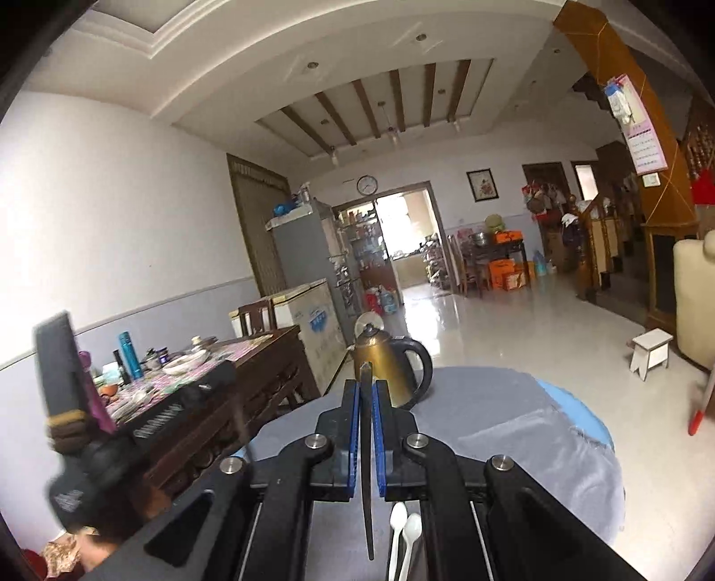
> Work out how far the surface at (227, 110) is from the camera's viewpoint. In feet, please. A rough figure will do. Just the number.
6
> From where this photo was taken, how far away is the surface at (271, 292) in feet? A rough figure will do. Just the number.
9
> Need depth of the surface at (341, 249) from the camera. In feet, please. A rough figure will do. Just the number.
12
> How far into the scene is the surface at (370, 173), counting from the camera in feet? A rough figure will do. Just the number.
14
